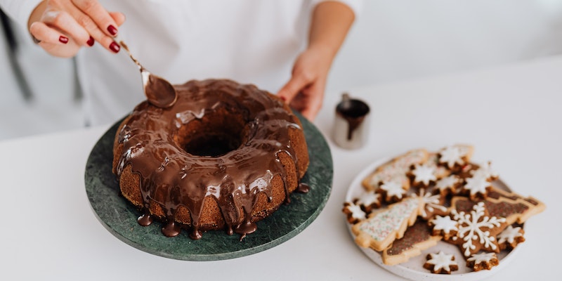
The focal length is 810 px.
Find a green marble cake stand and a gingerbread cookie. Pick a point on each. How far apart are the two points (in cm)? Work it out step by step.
Green marble cake stand: at (209, 241), depth: about 92.3 cm
Gingerbread cookie: at (497, 208), depth: about 103.6 cm
Offset across the image: about 36.0 cm
Depth offset = 103.6 - 92.3 = 11.3 cm
Total distance = sqrt(offset across the image^2 + depth offset^2) = sqrt(36.0^2 + 11.3^2) = 37.7 cm
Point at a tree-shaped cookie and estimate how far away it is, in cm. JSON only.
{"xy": [387, 224], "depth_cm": 99.6}
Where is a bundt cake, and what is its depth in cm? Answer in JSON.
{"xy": [210, 158], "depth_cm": 95.7}
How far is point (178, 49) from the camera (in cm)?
121.4
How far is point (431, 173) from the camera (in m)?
1.096
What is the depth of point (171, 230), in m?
0.930
